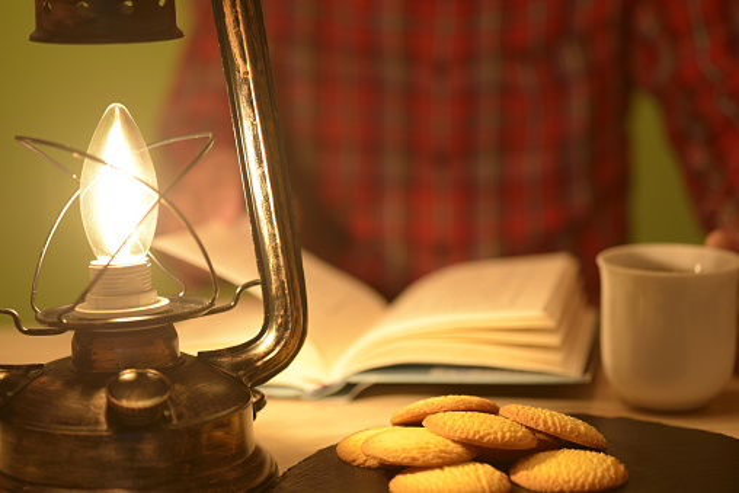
In the comparison between the book page at pixel (473, 311) and the glowing light bulb at pixel (120, 218), the closer to the camera is the glowing light bulb.
Comparing the round cookie at pixel (416, 448) and the open book, the more distant object is the open book.
The distance between the lens and pixel (284, 294) is 64 cm.
Relative to the camera, pixel (648, 281) sits at a depth of 74 cm.
distance from the open book at pixel (408, 326) to the round cookie at pixel (416, 448) is roughly 20 cm
